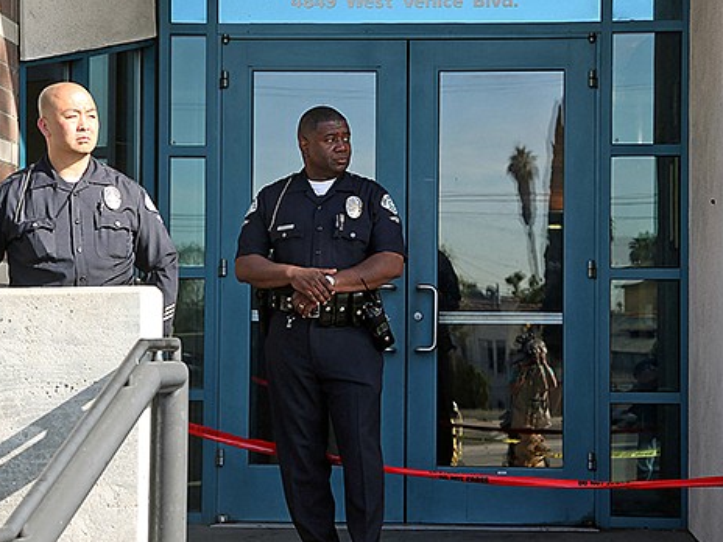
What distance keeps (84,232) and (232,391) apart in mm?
2871

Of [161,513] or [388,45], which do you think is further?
[388,45]

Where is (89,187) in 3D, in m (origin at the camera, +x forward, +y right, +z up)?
(5.09, -0.91, 0.28)

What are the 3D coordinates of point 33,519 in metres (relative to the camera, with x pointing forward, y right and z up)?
(2.95, -0.63, -0.48)

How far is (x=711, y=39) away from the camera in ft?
22.7

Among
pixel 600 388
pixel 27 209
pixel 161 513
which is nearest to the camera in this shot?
pixel 161 513

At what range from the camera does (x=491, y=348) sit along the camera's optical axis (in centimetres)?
770

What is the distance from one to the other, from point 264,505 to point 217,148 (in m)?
1.84

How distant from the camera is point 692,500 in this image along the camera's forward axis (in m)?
7.40

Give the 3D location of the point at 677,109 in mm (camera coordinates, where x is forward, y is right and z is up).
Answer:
(7632, 1593, 815)

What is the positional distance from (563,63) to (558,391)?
5.47 ft

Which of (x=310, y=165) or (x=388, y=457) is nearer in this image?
(x=310, y=165)

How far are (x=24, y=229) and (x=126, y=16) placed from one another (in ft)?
9.01

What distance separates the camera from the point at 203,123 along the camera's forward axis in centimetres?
783

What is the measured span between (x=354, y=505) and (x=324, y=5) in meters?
3.00

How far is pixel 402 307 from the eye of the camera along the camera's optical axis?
25.3ft

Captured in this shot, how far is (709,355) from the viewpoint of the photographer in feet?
22.6

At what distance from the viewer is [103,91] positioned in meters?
7.68

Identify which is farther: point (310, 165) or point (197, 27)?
point (197, 27)

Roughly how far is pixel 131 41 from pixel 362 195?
2.17m

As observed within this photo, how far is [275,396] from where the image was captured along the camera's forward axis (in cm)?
595

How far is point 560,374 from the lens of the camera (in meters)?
7.66

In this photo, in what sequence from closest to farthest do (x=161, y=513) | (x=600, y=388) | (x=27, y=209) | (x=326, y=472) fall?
(x=161, y=513)
(x=27, y=209)
(x=326, y=472)
(x=600, y=388)
